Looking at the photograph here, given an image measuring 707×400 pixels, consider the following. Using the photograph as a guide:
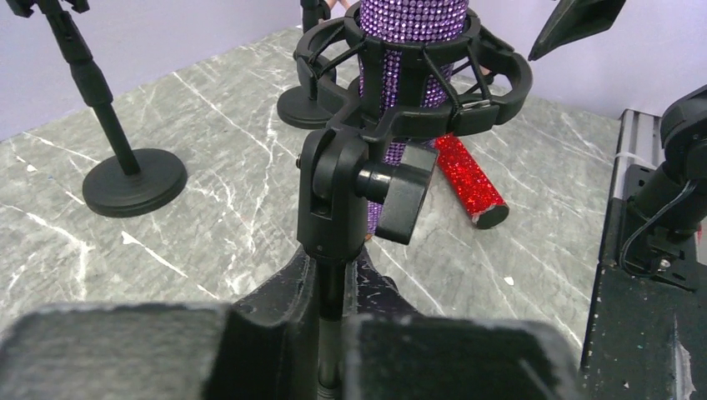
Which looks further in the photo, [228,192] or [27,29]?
[27,29]

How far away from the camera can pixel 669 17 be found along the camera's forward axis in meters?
0.527

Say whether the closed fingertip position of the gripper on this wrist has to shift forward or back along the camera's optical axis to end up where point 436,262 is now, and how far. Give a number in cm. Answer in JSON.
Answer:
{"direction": "forward", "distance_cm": 21.5}

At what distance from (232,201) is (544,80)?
593 mm

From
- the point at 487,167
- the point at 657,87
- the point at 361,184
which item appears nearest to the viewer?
the point at 361,184

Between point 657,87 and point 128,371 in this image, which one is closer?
point 128,371

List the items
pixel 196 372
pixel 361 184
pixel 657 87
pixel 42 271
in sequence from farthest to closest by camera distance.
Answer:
pixel 657 87
pixel 42 271
pixel 361 184
pixel 196 372

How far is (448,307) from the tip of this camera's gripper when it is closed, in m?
0.216

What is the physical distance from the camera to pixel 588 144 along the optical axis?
1.758 feet

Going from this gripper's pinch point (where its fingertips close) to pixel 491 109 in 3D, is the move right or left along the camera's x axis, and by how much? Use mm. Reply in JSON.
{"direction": "right", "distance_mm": 55}

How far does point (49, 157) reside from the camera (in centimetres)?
45.5

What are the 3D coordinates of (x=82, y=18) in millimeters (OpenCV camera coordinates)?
(-382, -260, 504)

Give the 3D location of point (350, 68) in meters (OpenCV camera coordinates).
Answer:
(-0.004, -0.254, 0.684)

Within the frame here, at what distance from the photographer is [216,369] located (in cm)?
3.1

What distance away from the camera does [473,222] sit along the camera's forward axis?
391 mm

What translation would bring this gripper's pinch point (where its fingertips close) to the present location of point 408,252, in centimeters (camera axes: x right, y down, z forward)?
(6.3, 3.5, 22.2)

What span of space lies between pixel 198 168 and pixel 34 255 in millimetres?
183

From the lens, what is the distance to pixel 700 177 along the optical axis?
13.15 inches

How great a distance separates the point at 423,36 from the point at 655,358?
0.344m

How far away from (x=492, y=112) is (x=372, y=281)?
7.6cm

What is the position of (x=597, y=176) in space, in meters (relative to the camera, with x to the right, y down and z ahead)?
(0.330, -0.035, 0.480)

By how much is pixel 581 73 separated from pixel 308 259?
0.703 m

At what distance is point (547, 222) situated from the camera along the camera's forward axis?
411 mm

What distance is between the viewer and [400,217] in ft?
0.300

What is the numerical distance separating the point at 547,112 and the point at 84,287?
674mm

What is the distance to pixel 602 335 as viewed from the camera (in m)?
0.313
